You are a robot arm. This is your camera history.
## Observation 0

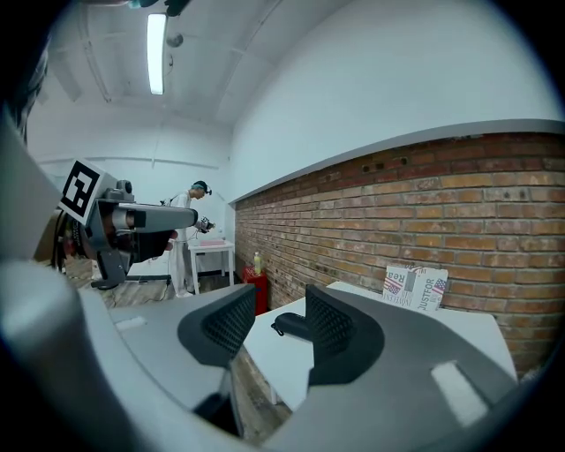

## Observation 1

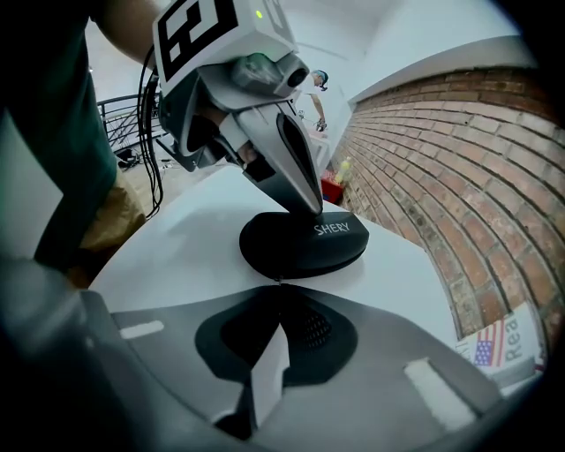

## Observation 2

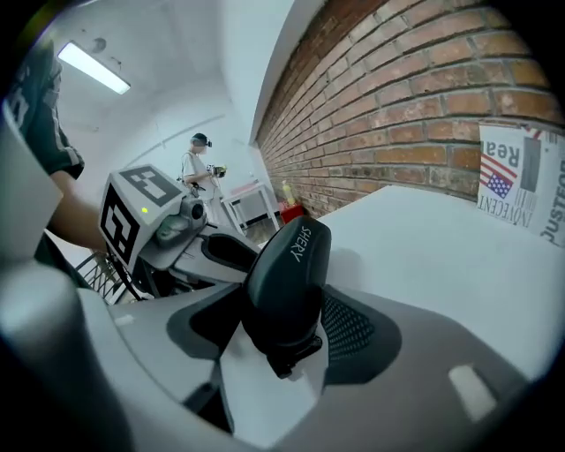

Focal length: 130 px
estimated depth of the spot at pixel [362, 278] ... 15 centimetres.
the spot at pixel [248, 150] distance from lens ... 217 centimetres.
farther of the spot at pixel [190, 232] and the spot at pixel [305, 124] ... The spot at pixel [305, 124].
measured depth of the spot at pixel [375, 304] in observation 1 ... 14 centimetres.
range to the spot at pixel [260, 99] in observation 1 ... 7 centimetres.
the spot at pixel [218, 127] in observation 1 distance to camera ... 7 centimetres.
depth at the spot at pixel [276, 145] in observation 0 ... 104 centimetres.
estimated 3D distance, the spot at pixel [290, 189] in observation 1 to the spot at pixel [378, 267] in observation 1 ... 20 centimetres.
